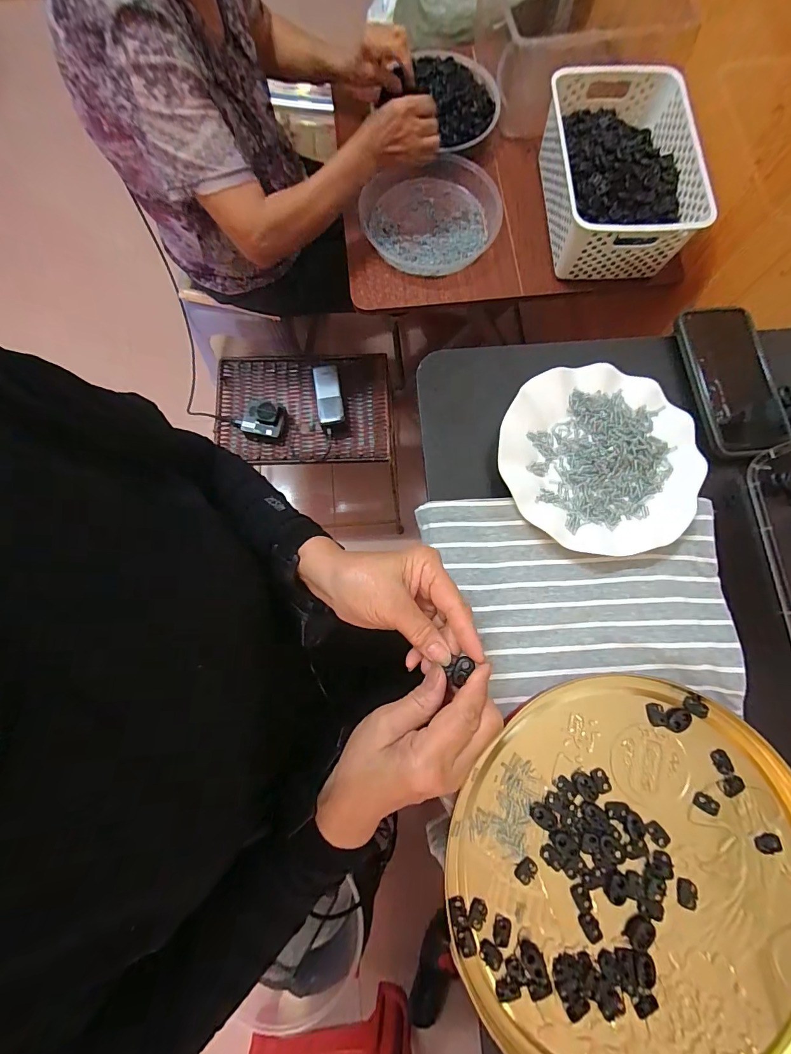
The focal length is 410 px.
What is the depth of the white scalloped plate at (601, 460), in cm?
38.7
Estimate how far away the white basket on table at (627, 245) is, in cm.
66.1
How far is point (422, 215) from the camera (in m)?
0.689
